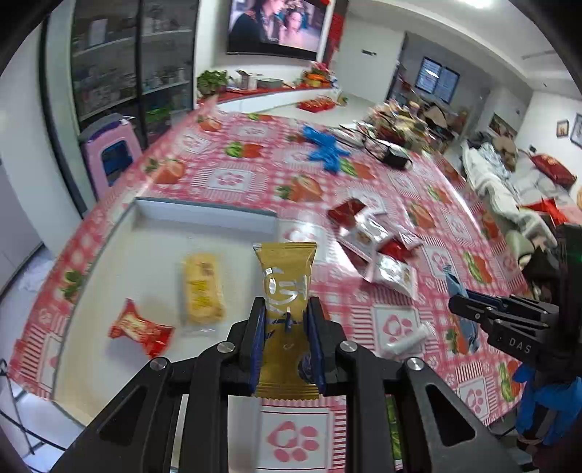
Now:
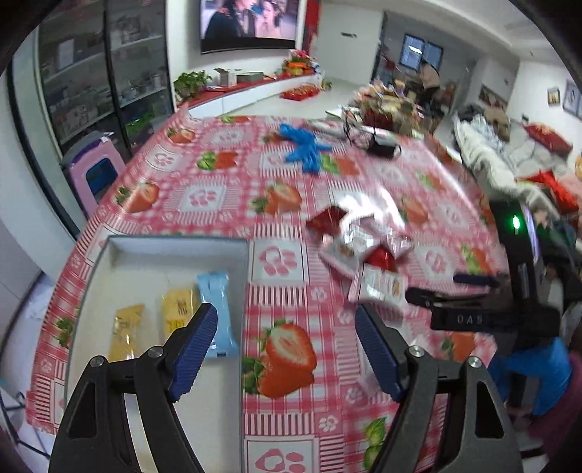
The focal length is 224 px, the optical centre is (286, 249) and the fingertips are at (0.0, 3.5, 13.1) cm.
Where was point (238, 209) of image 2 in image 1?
[264, 192]
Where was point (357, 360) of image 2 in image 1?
[372, 336]
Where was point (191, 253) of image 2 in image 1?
[220, 222]
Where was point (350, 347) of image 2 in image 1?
[365, 324]
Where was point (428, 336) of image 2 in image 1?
[434, 324]
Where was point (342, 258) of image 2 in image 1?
[359, 245]
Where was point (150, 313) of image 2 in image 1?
[170, 273]
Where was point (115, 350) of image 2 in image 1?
[128, 306]
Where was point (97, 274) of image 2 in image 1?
[117, 232]
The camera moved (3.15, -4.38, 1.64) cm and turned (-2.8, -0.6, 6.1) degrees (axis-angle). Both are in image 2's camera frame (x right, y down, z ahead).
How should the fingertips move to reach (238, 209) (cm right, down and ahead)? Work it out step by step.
Same point in image 1: (264, 192)
Lens distortion: small
Without the rotation = (264, 192) rotated by (2.8, 0.6, -6.1) degrees = (259, 183)
Shift in y = 183 - 209 = -26 px
Pixels from centre = 183 - 249 = -66 px
Depth = (focal length * move down - pixels from centre * move ahead) / shift = (224 * (-4.38) - (-66) * 1.64) / (-26) = (-981.12 - (-108.24)) / (-26) = -872.88 / (-26) = 33.6 cm
Right of the camera: about -7.3 cm
Down from the camera: about -6.3 cm
Offset = (right, down, depth) - fingertips = (-7.3, -6.3, 33.6) - (0.0, 3.5, 13.1) = (-7.3, -9.8, 20.5) cm
Would closing now pinch that exact spot? no
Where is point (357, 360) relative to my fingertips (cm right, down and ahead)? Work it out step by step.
Same point in image 1: (372, 336)
Lens distortion: too large to triangulate
Estimated depth: about 21.5 cm
Right of the camera: about 7.8 cm
Down from the camera: about 12.1 cm
Offset = (right, down, depth) - fingertips = (7.8, 12.1, 21.5) - (0.0, 3.5, 13.1) = (7.8, 8.6, 8.4) cm
Would closing now pinch that exact spot? no
